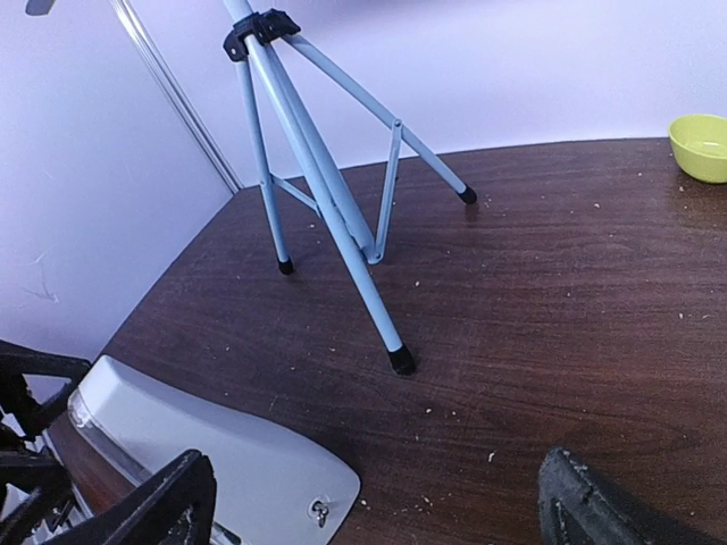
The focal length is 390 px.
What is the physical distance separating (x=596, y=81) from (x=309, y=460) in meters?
0.568

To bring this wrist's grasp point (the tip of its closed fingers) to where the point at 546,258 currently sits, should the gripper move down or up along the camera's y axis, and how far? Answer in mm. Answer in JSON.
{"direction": "up", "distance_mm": 66}

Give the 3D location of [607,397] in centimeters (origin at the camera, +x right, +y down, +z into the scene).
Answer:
(17.5, 9.4, 23.6)

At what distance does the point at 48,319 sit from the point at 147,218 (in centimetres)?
31.1

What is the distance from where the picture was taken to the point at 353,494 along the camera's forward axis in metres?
0.261

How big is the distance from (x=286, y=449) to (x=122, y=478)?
1.032ft

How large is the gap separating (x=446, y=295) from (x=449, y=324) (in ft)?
0.121

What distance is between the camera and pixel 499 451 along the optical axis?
0.809ft

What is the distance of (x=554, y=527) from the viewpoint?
0.253 ft

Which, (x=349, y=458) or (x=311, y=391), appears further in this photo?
(x=311, y=391)

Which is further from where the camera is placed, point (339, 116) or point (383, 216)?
point (339, 116)

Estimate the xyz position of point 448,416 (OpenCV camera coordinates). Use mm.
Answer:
(62, 115, 286)

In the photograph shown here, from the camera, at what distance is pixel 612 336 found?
0.268 metres

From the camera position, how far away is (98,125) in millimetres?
635

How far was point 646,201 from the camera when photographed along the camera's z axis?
1.146ft

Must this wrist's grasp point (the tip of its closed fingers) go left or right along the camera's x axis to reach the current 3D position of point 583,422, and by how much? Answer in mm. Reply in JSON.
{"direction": "right", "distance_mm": 152}

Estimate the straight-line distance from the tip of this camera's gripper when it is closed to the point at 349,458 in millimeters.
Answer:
224

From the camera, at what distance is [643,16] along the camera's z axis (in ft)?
1.100

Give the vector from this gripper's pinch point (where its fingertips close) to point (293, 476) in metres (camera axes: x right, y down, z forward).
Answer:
(-0.051, 0.079, 0.131)

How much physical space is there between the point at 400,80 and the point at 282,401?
50.4 cm

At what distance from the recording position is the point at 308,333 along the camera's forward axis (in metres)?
0.423

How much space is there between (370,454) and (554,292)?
216mm

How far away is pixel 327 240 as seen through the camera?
0.553 metres

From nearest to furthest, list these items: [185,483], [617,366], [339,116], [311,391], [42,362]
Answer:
[185,483]
[42,362]
[617,366]
[311,391]
[339,116]

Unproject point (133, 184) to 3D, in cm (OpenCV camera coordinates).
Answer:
(-51.3, -18.7, 72.0)

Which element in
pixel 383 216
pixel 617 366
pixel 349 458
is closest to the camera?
pixel 617 366
